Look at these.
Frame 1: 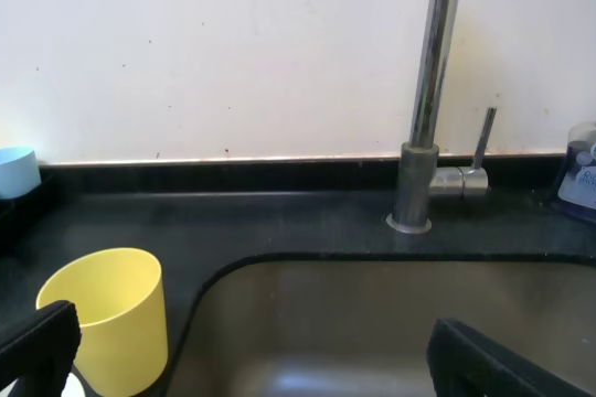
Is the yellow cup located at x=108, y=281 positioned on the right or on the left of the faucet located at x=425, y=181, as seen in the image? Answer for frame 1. Left.
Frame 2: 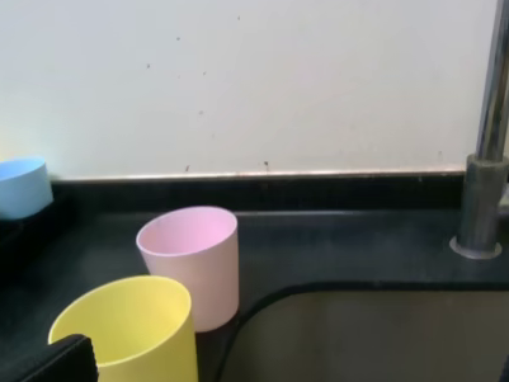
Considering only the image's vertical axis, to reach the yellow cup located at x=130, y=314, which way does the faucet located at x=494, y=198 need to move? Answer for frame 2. Down.
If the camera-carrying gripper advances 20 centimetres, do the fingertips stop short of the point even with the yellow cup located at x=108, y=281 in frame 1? No.
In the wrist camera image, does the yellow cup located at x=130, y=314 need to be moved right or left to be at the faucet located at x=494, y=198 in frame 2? Right.
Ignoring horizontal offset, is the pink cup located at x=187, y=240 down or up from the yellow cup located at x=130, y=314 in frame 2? Up.
